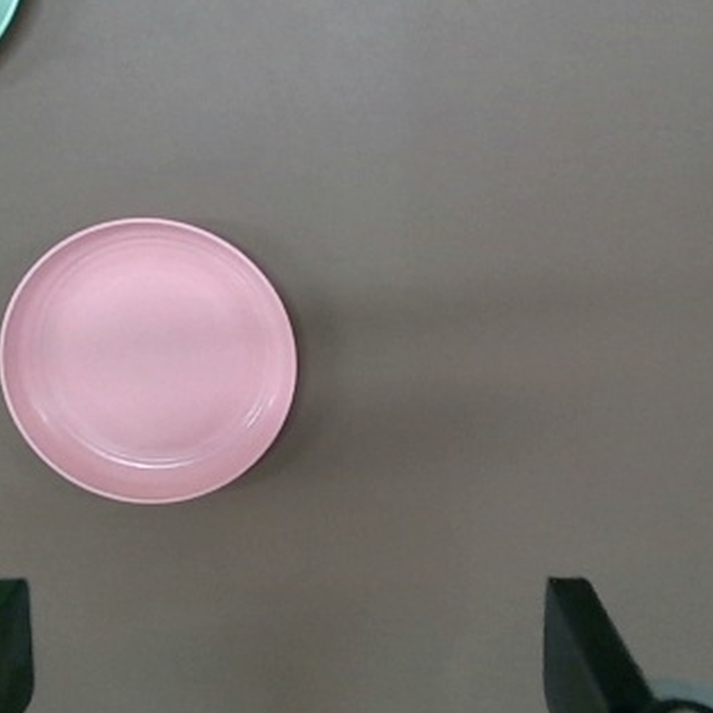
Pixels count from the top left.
The estimated width of the pink plate is 19.7cm.
The distance from the camera to the pink plate is 60.4cm.
